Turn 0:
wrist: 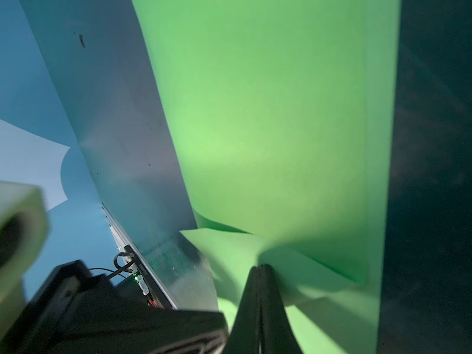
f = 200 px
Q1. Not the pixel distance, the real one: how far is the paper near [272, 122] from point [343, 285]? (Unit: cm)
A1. around 5.6 cm

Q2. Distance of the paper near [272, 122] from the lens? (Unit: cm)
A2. around 6.1 cm

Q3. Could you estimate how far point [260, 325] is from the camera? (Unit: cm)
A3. around 6.8 cm

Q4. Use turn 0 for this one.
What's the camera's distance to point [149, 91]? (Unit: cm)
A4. around 11.8 cm

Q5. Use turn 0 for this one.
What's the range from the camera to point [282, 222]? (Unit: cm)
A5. around 7.6 cm

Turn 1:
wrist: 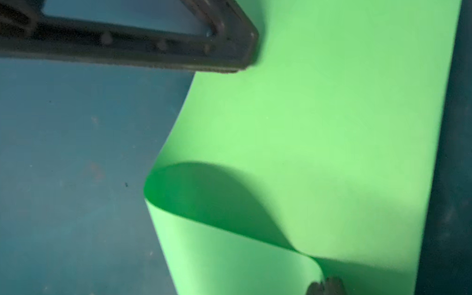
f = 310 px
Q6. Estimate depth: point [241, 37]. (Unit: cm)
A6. around 11.3 cm

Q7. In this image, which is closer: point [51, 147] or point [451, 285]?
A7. point [451, 285]

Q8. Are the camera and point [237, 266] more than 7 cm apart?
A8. yep

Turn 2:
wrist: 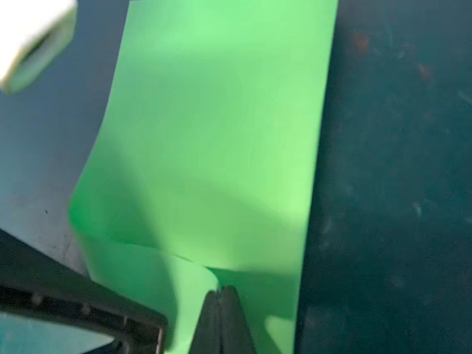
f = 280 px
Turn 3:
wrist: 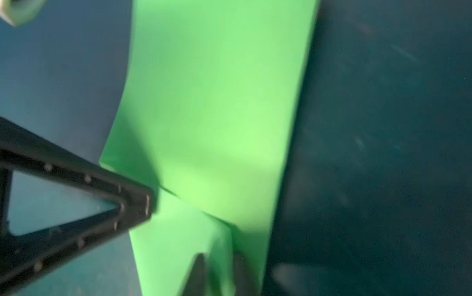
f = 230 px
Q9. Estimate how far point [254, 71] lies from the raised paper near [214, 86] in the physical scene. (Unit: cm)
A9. around 1.9 cm

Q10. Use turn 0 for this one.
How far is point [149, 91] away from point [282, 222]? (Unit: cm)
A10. around 10.2 cm

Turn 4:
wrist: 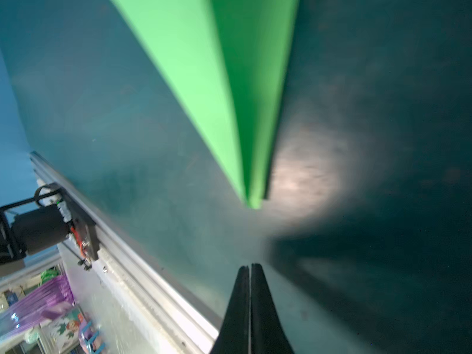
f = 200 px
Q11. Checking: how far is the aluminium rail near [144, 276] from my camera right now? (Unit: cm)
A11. around 23.2 cm

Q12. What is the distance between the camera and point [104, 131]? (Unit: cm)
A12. around 19.4 cm

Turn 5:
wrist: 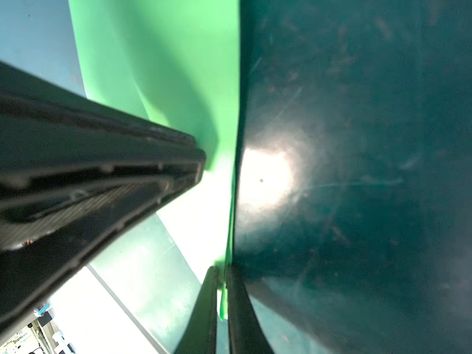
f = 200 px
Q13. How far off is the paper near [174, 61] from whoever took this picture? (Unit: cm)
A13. around 7.0 cm

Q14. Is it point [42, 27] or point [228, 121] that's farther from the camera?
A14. point [42, 27]

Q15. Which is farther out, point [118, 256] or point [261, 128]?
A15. point [118, 256]

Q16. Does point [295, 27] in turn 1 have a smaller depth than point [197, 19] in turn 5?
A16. nope

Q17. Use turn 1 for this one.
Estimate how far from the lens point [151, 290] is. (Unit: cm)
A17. around 14.6 cm

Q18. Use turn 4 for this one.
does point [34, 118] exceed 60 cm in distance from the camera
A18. nope

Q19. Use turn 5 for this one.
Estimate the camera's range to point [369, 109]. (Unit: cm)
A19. around 5.1 cm

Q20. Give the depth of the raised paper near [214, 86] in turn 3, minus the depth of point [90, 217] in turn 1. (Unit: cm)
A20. -6.7 cm

